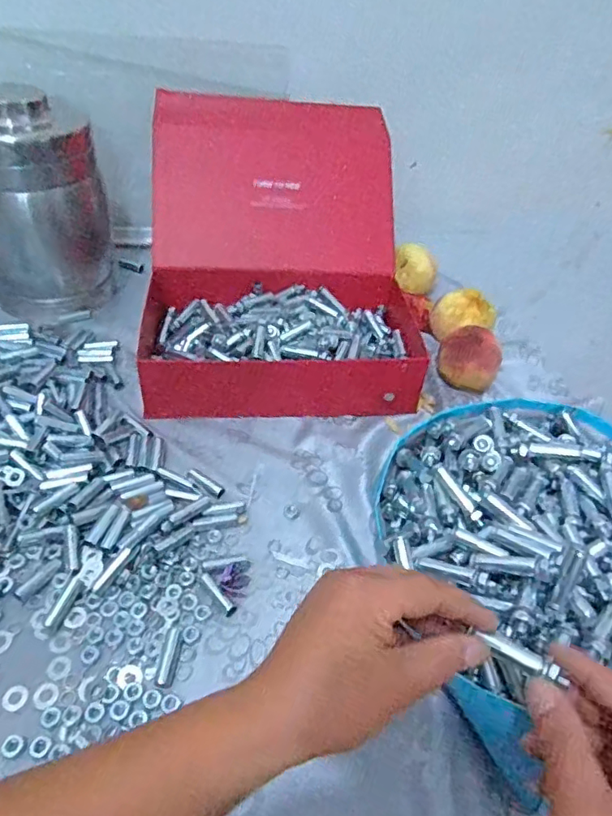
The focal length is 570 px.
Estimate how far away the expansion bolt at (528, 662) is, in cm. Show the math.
Edge pixels: (478, 635), (569, 683)
Real span ≈ 5.6 cm
Apparent span = √((569 − 478)² + (683 − 635)²) = 103 px
Depth = focal length × real span ÷ apparent span = 570 × 5.6 ÷ 103 = 31.0 cm
